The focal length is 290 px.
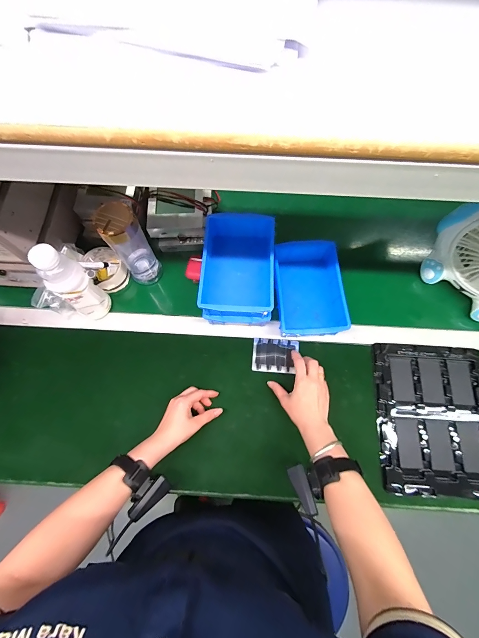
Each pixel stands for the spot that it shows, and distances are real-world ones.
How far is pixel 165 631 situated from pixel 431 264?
724 mm

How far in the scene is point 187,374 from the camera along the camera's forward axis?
59.8 centimetres

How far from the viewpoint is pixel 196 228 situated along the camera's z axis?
0.642 meters

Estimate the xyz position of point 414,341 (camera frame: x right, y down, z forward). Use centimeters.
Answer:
(37.8, 4.9, 61.9)

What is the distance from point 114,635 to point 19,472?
493 millimetres

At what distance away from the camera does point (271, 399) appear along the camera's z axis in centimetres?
56.9

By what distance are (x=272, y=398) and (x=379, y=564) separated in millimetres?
297

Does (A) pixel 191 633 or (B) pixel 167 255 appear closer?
(A) pixel 191 633

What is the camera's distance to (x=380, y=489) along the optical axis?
537mm

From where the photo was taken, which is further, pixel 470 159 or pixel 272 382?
pixel 272 382

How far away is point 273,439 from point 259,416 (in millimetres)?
49

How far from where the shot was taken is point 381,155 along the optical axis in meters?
0.216

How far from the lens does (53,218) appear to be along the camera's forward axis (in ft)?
1.922

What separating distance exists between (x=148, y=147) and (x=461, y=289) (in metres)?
0.699

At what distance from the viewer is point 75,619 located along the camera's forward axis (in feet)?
0.607

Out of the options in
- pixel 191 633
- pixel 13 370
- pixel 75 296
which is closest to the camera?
pixel 191 633

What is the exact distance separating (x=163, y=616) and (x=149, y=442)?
0.911 feet

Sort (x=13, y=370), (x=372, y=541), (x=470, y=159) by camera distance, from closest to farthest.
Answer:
(x=470, y=159)
(x=372, y=541)
(x=13, y=370)

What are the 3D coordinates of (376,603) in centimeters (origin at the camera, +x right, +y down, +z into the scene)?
(13.9, 28.9, 29.2)

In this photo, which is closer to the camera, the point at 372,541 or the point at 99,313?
the point at 372,541

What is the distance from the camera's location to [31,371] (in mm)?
610

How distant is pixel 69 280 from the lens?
500 millimetres

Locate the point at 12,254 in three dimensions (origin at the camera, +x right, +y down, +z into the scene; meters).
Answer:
(-0.411, -0.117, 0.519)
